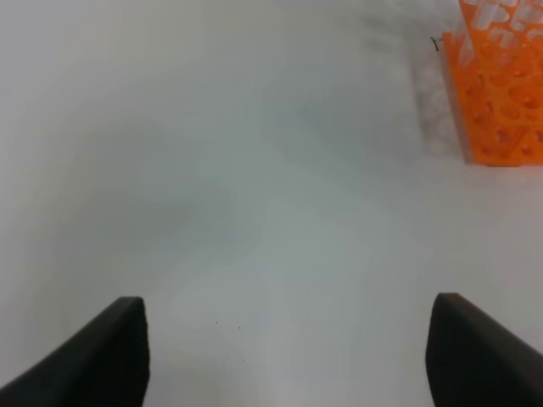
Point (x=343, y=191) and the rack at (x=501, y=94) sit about 9.0 cm from each other.
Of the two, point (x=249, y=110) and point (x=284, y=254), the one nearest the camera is point (x=284, y=254).
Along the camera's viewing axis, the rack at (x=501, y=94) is 24.8 cm out.
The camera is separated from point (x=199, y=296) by 24.9 cm.
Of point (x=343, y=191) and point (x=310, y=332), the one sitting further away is point (x=343, y=191).
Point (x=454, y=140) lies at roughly 29.4 cm from the camera.
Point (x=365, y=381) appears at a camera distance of 22.5 cm.
